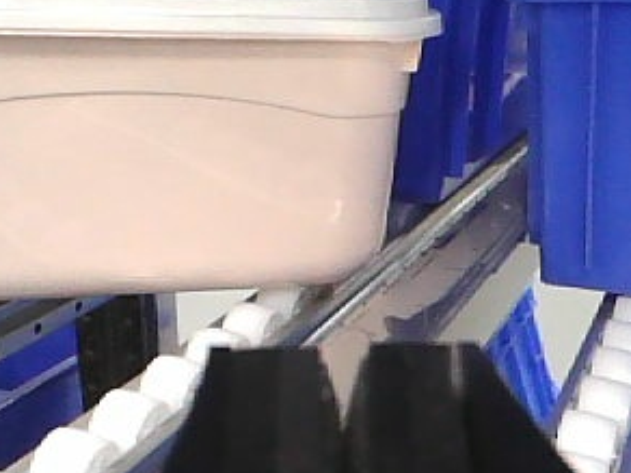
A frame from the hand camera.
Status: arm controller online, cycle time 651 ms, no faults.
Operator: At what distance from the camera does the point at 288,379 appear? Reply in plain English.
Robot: Roughly 0.108 m from the viewpoint.
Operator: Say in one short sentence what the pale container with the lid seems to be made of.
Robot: It seems to be made of plastic.
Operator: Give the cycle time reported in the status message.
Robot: 651 ms
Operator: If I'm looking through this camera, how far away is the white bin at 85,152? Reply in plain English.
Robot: 0.486 m or so.
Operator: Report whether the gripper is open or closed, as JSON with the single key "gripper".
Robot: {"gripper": "closed"}
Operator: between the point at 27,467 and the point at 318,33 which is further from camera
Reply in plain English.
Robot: The point at 318,33, I'd say.
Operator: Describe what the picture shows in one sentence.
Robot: A pale lidded container and some blue bins sit on sloping racks with white rollers and metal rails, with dark, blurry gripper fingers in the foreground.
